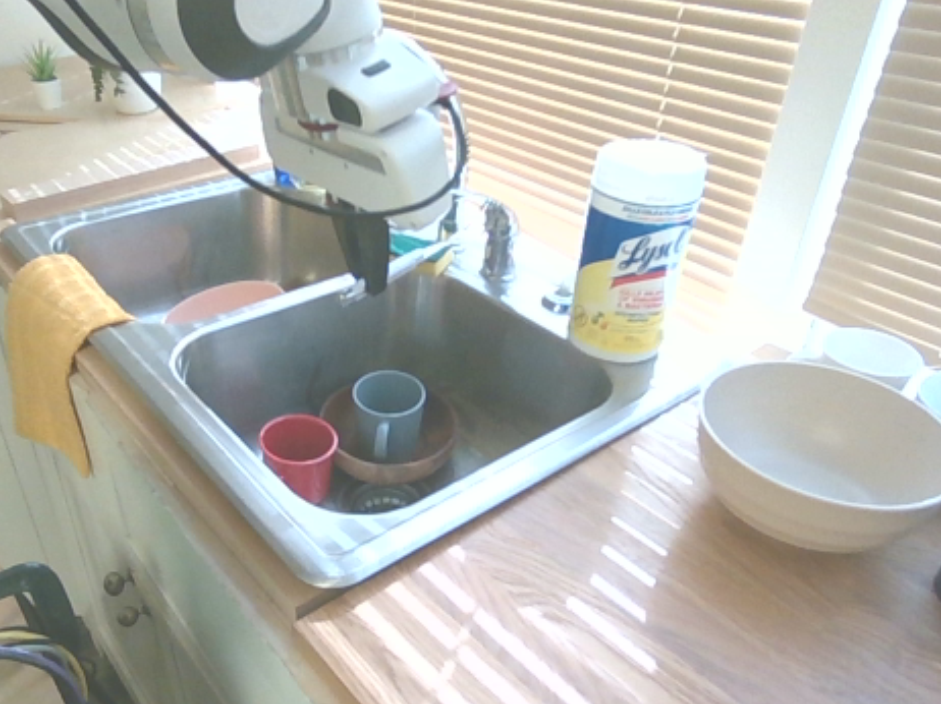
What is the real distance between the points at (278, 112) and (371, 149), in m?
0.123
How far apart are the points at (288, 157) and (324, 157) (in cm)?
6.0
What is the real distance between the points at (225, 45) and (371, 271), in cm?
25.9
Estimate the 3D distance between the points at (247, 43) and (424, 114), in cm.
14.2
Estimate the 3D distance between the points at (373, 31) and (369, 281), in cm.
20.8
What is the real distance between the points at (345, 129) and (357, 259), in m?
0.146
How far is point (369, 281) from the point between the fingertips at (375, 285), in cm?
1.9
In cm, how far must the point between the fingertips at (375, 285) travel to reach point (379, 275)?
2.0
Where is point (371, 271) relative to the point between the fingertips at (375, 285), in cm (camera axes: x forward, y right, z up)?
-3.0, -0.4, 0.8
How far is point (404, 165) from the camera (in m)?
0.539
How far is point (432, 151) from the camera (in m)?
0.548
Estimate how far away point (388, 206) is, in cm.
58.6
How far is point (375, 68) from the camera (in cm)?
53.6
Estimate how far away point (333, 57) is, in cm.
53.4
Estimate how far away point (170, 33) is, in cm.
45.7
